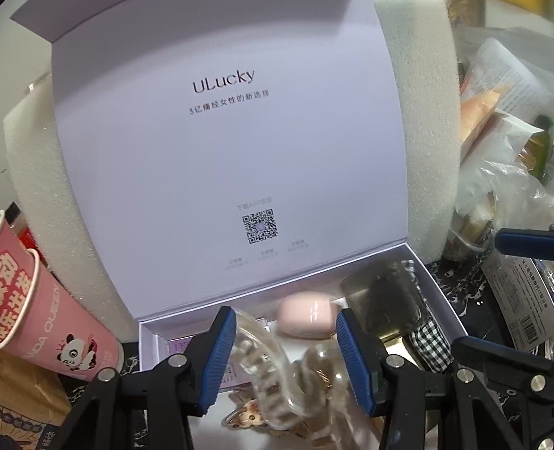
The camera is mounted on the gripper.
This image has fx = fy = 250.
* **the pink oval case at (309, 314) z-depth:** 17.0cm
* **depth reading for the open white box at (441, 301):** 14.7cm
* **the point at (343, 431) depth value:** 9.6cm
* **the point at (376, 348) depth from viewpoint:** 8.0cm
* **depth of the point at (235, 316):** 11.3cm
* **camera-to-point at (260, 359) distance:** 13.7cm
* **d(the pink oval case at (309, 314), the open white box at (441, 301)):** 10.0cm
